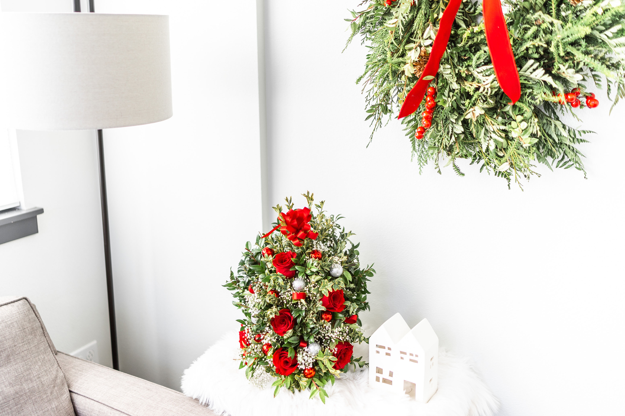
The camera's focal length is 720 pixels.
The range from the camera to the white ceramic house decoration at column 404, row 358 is 1.37 m.
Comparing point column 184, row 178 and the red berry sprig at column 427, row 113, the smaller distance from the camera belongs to the red berry sprig at column 427, row 113.
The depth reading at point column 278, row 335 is 1.38 m.
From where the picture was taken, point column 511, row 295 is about 1.44 m away.
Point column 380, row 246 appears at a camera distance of 1.57 m.
